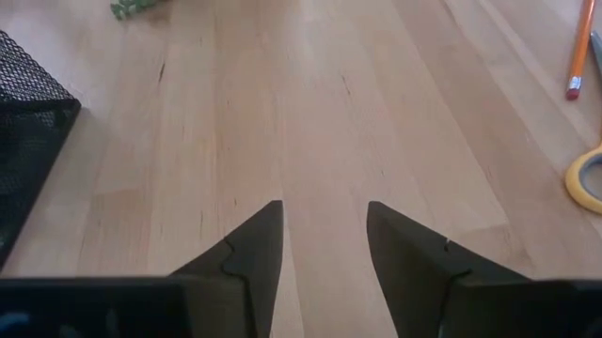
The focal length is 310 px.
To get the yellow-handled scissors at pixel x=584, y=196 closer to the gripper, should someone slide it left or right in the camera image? Left
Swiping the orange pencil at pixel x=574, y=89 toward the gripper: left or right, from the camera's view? Left
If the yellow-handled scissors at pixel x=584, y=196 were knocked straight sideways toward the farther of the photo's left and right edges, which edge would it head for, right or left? Left
